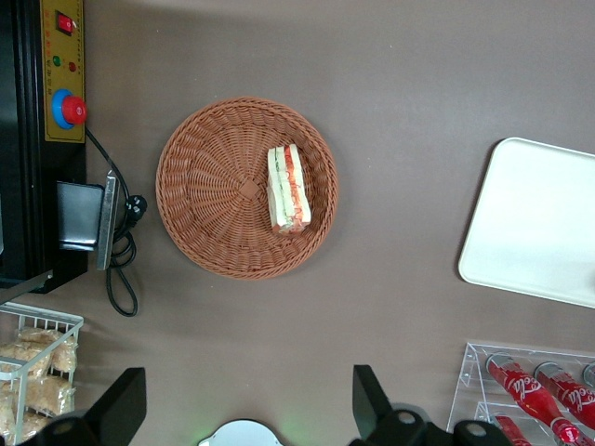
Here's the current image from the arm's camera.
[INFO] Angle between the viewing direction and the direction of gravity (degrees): 10 degrees
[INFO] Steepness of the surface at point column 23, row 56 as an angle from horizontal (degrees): 61 degrees
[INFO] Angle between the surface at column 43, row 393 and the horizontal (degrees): 7 degrees
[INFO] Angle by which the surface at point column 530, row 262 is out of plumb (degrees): 90 degrees
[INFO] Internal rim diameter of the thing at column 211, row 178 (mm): 273 mm
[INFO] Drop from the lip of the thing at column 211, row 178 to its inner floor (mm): 43 mm
